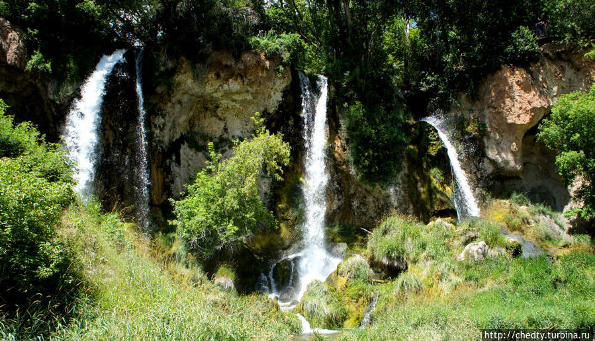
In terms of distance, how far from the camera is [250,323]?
613 centimetres

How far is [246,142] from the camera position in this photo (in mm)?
12297

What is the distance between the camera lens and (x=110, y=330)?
17.2 feet

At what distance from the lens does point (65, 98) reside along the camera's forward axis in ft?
41.5

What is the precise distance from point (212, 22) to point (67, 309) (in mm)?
11931

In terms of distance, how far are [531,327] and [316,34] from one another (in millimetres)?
18520

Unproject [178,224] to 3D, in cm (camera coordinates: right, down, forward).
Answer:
(-397, 180, 1174)

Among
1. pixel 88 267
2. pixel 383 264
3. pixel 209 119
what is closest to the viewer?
pixel 88 267

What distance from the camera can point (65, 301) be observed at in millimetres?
5871

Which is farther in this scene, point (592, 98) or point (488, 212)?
point (488, 212)

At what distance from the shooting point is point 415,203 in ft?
50.0

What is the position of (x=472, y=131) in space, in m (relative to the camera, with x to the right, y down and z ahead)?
(8.52, -1.88, 17.12)

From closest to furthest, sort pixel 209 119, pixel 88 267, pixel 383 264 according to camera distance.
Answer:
pixel 88 267 < pixel 383 264 < pixel 209 119

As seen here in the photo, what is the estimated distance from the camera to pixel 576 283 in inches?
317

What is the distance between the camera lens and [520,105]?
16031mm

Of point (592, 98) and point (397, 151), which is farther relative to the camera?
point (397, 151)

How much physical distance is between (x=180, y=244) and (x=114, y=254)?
4124 mm

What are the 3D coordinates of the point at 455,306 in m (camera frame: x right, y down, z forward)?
(3.42, 2.96, 7.64)

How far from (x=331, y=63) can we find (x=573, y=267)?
12.7 meters

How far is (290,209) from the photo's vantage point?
14852 mm

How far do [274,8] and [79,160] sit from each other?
12.7 m

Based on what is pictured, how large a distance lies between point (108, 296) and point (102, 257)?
1382 millimetres

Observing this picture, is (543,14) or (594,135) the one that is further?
(543,14)
